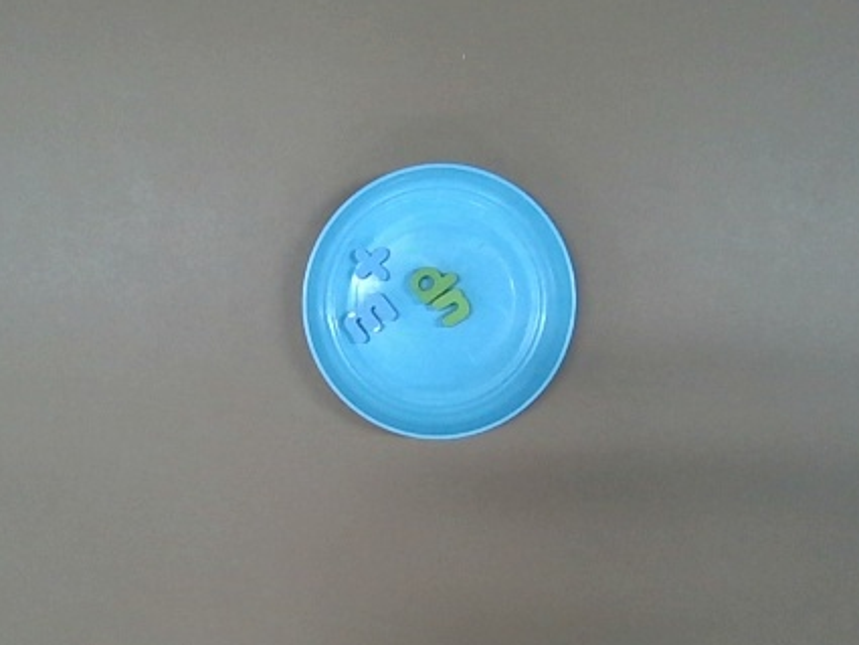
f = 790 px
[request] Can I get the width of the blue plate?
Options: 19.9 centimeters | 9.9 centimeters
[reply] 19.9 centimeters
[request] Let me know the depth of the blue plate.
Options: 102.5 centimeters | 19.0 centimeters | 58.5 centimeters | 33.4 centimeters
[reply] 58.5 centimeters
